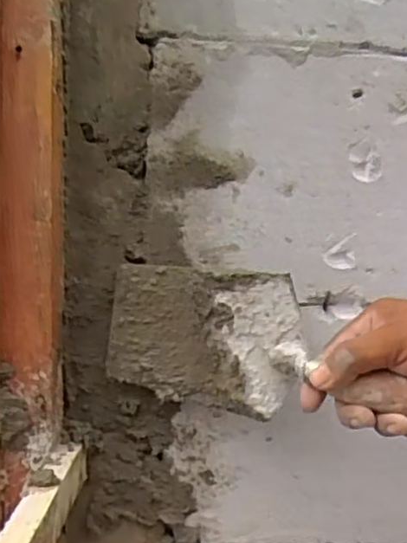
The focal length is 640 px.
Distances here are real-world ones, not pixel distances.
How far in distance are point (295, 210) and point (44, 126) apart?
197 mm

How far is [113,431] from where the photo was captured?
52.2 cm

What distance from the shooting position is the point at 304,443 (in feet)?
1.724

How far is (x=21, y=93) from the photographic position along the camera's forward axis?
457mm

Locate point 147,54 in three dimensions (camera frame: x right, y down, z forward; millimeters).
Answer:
(-43, -167, 500)

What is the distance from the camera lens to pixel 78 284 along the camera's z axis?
1.680ft

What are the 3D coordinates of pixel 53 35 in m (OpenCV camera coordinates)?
(-0.105, -0.166, 0.462)

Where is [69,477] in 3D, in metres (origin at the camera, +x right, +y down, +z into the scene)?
(-0.090, 0.139, 0.444)

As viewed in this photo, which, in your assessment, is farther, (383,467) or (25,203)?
(383,467)

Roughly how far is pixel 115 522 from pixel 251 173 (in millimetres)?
299

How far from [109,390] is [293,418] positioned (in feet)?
0.493

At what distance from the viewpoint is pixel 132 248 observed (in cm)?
50.7

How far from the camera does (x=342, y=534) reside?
528 mm

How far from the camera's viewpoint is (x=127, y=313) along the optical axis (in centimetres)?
49.9

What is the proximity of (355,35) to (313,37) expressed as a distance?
0.033 metres

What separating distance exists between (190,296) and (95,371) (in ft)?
0.327

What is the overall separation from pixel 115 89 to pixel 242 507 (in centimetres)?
34.8

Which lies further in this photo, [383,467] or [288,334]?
[383,467]

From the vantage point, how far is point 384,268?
50.9 cm

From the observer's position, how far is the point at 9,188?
460mm

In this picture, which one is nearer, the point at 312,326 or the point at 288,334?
the point at 288,334
